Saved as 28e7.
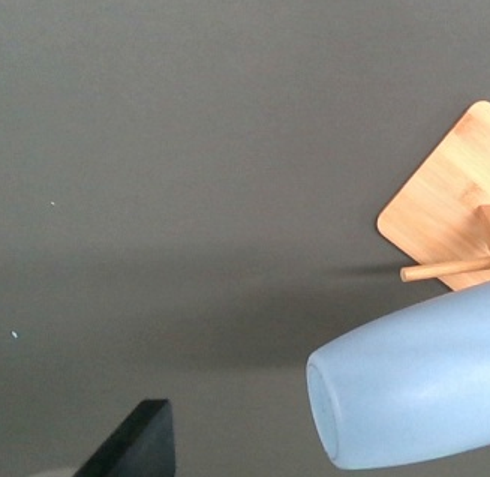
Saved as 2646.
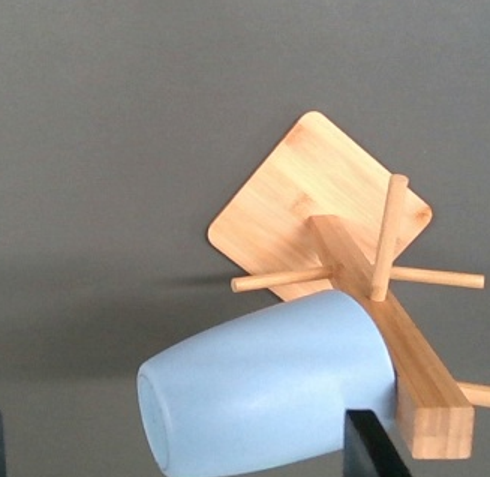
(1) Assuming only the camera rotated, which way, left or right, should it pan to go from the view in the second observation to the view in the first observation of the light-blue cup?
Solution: left
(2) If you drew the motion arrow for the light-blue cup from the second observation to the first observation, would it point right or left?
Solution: right
